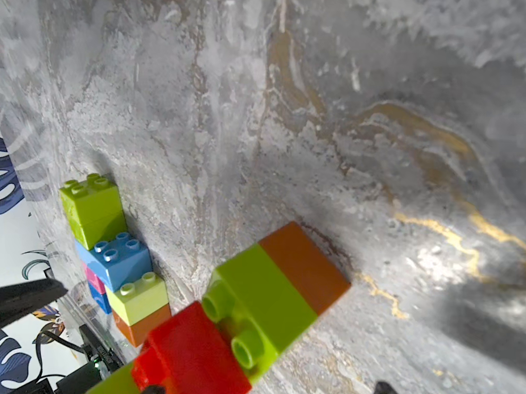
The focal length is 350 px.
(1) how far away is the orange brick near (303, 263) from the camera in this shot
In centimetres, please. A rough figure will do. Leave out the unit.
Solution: 12
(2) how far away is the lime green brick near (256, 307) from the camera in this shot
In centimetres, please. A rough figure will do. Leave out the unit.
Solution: 10
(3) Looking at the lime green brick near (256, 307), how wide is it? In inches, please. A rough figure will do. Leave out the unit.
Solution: 1
